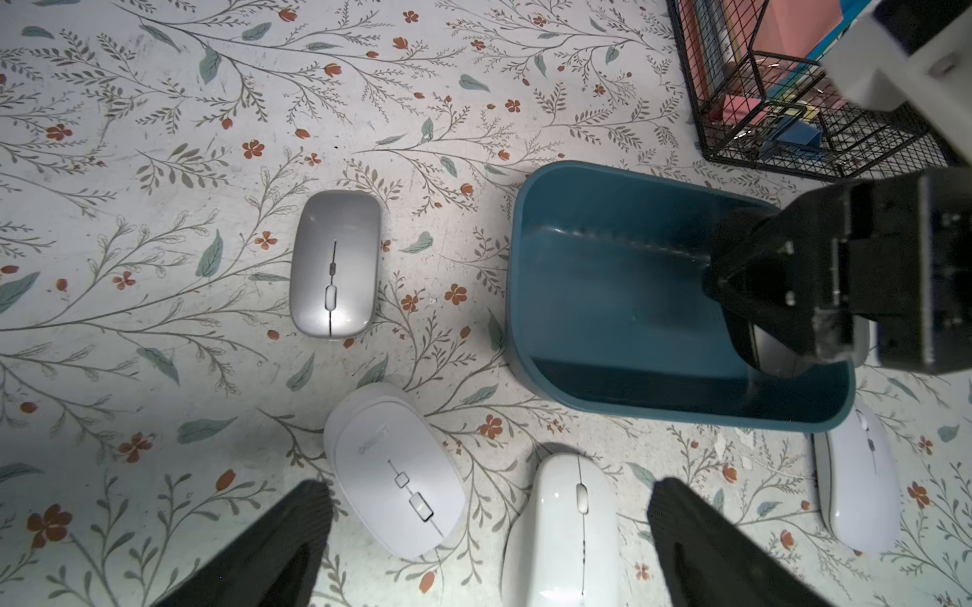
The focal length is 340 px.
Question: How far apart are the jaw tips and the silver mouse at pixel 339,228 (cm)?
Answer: 20.2 centimeters

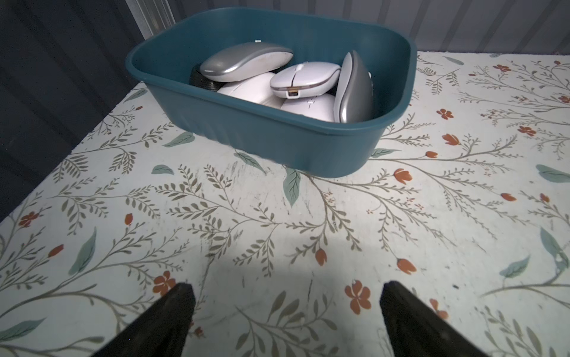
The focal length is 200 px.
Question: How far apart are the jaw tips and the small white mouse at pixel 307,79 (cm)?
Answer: 14.7 centimeters

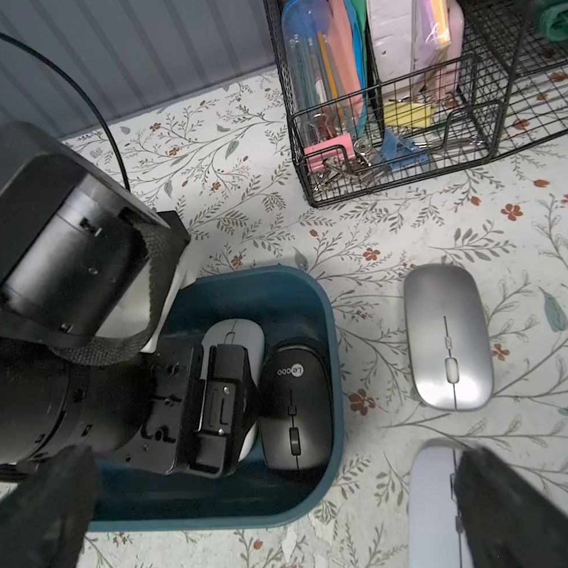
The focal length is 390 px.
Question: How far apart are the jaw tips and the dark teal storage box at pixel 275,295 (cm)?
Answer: 23.7 centimeters

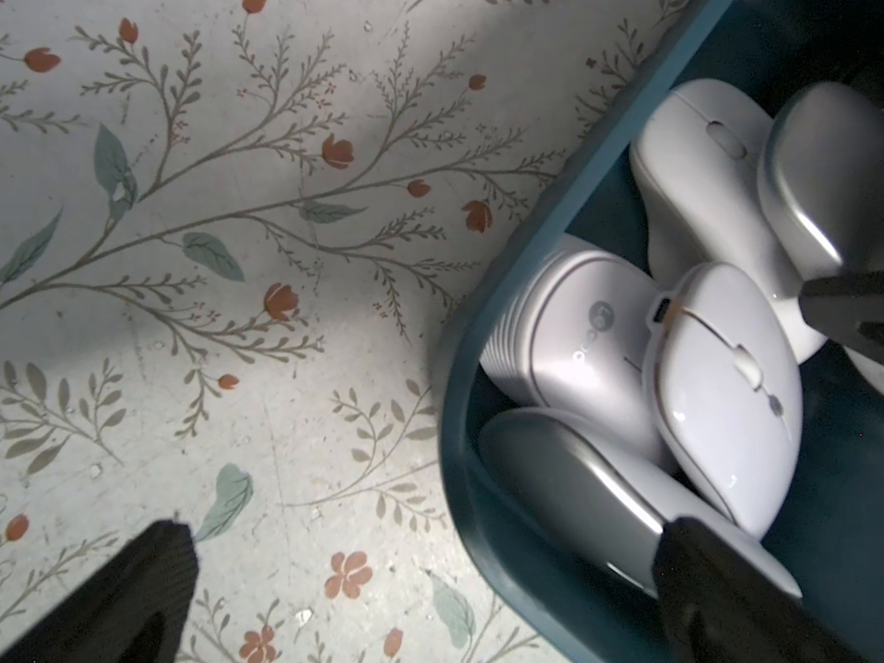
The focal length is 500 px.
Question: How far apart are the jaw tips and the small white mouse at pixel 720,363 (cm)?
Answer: 9.8 centimeters

